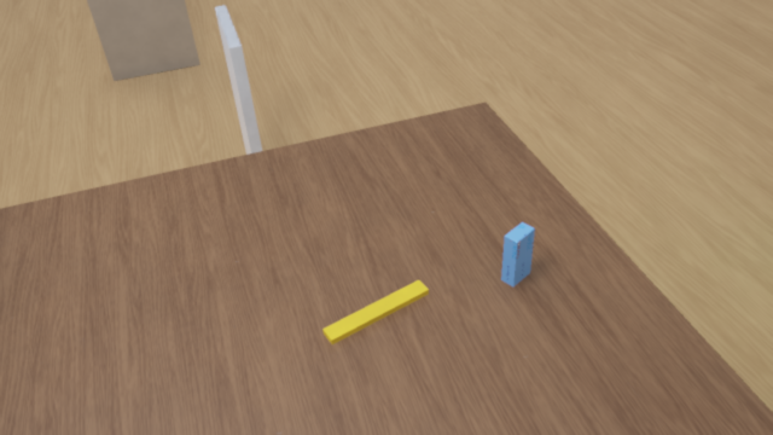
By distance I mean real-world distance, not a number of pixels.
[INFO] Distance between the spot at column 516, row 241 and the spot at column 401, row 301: 13.4 centimeters
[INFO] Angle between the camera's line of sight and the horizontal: 39°
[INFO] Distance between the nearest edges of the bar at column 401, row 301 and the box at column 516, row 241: 8.1 centimeters
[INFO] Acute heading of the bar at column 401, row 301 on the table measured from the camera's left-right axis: 33°
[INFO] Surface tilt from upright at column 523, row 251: 0°
